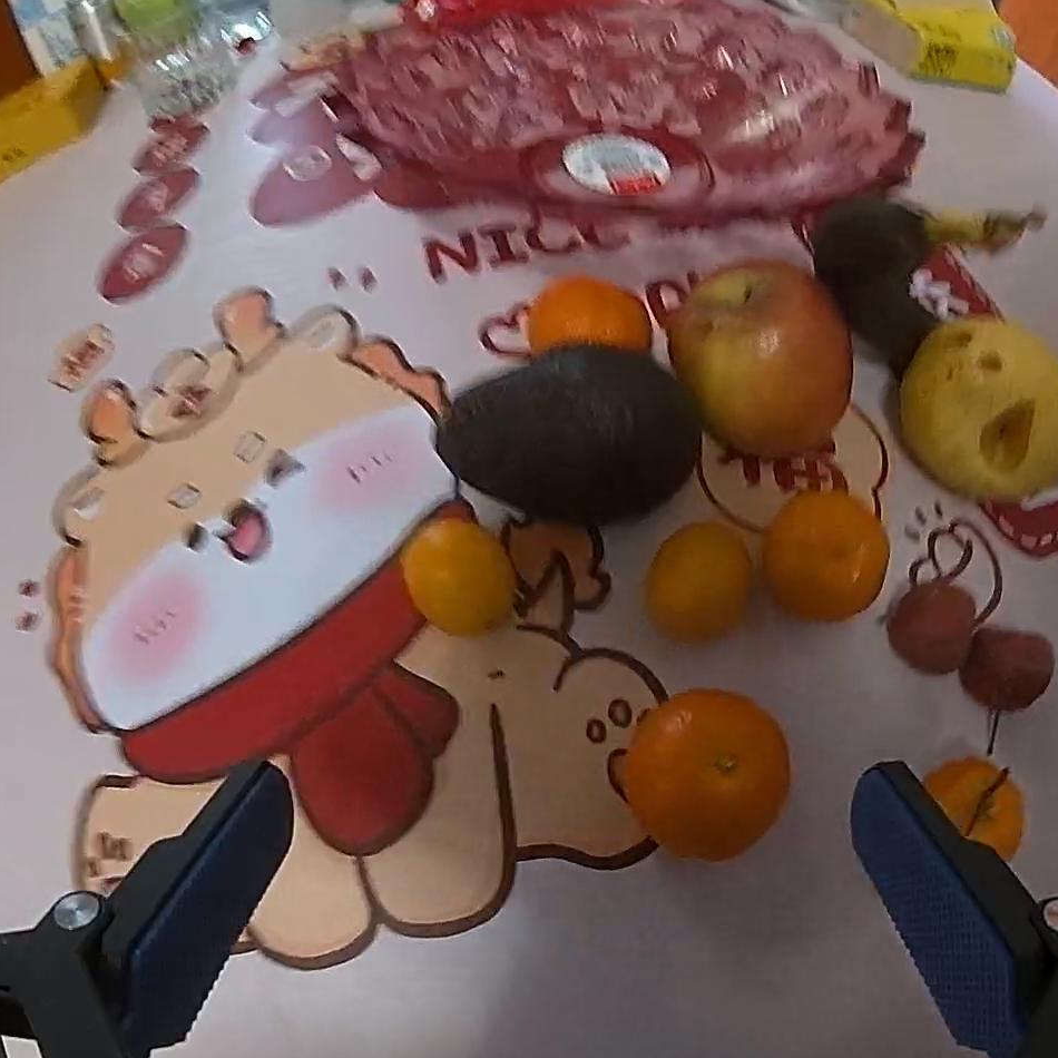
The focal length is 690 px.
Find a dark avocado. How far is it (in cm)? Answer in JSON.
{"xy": [568, 437], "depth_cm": 18.8}
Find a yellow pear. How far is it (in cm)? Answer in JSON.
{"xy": [992, 410], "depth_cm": 19.3}
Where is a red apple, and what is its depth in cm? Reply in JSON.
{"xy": [761, 359], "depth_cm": 19.7}
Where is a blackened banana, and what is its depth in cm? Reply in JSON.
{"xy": [884, 265], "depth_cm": 17.9}
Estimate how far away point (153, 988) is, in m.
0.061
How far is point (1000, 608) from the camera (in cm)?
21.9
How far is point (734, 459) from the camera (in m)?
0.239
